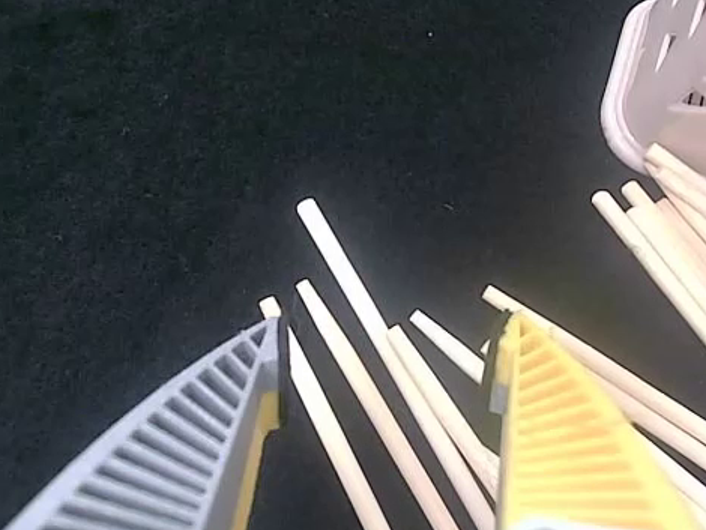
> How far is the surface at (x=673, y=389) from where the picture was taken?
Around 19.5 centimeters.
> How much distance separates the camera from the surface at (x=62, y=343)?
17.1 centimeters, roughly.
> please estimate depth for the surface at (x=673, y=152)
Looks like 20.5 centimeters.
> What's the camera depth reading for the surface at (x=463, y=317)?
Close to 19.1 centimeters.
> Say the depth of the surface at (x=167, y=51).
Somewhere near 20.0 centimeters.
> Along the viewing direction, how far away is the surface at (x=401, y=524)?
17.2 centimeters or so.
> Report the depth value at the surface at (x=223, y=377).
It's about 11.5 centimeters away.
